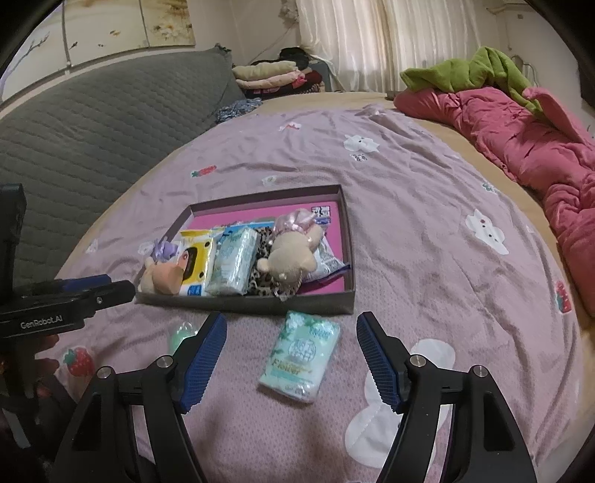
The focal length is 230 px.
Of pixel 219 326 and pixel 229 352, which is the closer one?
pixel 219 326

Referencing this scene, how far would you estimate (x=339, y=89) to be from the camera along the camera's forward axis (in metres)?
2.12

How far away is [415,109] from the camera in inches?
28.66

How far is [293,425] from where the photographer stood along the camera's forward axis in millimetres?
162

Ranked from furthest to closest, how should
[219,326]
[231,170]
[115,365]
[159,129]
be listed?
1. [159,129]
2. [231,170]
3. [115,365]
4. [219,326]

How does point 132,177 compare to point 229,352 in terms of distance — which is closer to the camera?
point 229,352

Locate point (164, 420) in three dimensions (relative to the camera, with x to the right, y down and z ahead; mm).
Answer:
(-37, 48, 45)

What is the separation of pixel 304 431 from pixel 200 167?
0.68 m

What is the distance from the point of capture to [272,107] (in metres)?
1.20

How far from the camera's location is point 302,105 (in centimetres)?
109.0

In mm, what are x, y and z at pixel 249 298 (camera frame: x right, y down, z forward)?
(-45, 45, 227)

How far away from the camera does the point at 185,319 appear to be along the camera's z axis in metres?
0.25

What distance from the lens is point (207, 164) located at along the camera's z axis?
0.61 metres

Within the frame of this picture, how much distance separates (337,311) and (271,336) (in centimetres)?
7.4

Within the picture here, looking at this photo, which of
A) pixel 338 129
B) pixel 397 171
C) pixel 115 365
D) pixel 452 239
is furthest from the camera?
pixel 338 129

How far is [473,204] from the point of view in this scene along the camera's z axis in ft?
1.04

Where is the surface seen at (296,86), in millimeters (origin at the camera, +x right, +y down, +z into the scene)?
(21, -1345, 1468)

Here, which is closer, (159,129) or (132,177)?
(132,177)

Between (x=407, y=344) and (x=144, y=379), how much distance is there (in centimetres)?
21.5

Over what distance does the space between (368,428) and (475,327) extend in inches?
6.11

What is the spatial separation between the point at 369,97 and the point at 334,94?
29.7 centimetres

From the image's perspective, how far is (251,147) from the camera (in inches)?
24.51

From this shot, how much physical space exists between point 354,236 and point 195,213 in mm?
315
